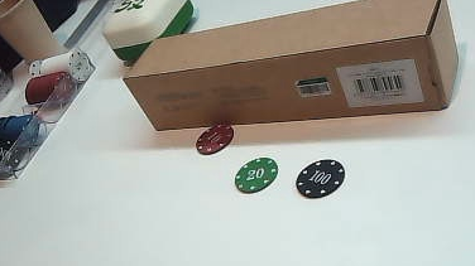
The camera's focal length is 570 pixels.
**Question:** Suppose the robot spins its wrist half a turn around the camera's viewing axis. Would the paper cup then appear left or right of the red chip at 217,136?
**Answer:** right

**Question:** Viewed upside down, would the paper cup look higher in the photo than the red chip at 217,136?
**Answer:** no

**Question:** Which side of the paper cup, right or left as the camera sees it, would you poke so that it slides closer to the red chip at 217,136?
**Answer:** left

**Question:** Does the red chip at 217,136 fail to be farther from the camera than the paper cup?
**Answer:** yes

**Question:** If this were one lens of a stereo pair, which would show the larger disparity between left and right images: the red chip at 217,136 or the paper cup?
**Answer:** the red chip

